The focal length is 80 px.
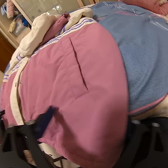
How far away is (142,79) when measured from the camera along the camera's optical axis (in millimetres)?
81

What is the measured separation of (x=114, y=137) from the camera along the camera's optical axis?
0.06 metres

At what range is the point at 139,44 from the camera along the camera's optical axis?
3.68 inches

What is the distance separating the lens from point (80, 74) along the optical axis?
10.5 centimetres

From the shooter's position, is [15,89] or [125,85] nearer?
[125,85]

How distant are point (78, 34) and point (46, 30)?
0.445ft

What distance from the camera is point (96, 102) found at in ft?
0.28

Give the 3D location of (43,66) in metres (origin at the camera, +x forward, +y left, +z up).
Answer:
(0.146, 0.082, 0.035)

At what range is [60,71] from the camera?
0.12 metres

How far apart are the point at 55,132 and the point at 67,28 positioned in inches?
10.59

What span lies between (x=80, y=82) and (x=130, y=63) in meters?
0.07

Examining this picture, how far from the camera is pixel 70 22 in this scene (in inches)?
7.57

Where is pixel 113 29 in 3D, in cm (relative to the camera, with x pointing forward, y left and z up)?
(13.3, -6.2, 11.6)

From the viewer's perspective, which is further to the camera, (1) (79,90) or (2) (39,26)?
(2) (39,26)

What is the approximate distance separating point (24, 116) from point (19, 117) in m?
0.02

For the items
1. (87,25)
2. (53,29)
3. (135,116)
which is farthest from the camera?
(53,29)

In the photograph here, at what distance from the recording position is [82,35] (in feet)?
0.46
